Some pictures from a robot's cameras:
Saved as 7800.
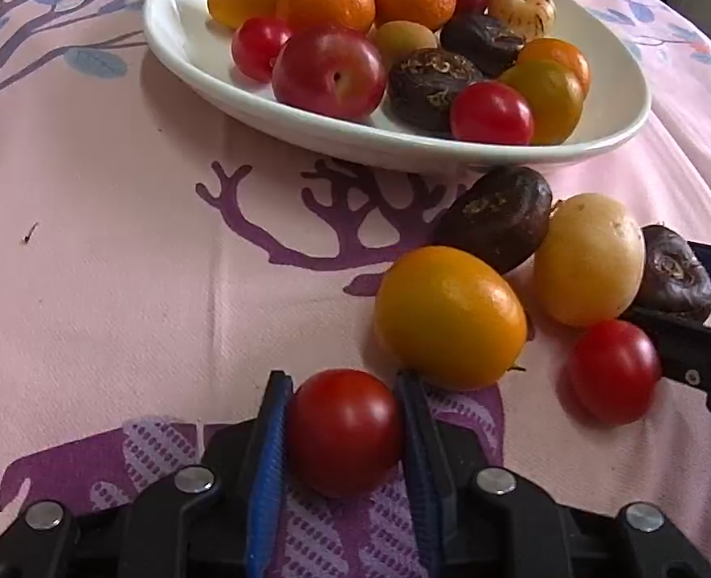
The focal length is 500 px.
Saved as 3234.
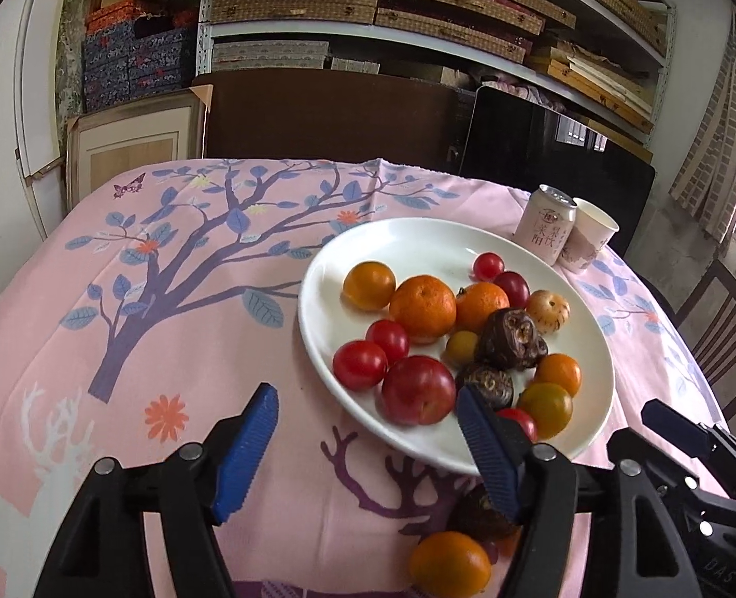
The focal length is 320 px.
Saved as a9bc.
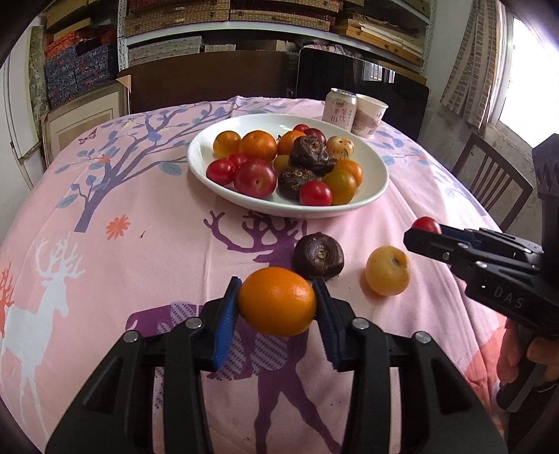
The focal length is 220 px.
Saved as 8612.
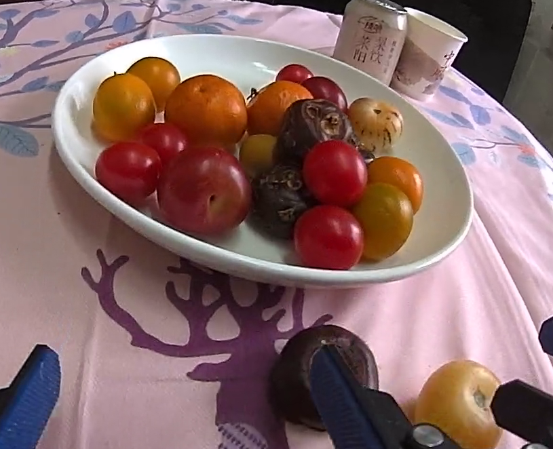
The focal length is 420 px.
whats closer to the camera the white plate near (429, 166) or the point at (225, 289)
the point at (225, 289)
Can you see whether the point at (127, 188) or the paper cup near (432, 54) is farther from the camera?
the paper cup near (432, 54)
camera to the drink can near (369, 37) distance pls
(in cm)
36.0 centimeters
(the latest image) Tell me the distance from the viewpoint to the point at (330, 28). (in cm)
52.7 centimeters
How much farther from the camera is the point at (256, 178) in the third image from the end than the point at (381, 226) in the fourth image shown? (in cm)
21.1 centimeters
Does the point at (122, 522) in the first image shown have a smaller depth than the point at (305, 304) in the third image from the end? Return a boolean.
true
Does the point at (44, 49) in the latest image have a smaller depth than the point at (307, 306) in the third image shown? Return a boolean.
false
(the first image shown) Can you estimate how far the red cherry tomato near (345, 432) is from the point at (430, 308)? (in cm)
3.5 centimeters
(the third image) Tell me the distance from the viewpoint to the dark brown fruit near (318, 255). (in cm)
16.3 centimeters
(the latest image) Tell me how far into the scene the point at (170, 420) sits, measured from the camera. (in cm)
13.3 centimeters
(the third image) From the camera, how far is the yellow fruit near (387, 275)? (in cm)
14.8 centimeters
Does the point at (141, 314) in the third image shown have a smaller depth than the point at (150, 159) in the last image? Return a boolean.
true
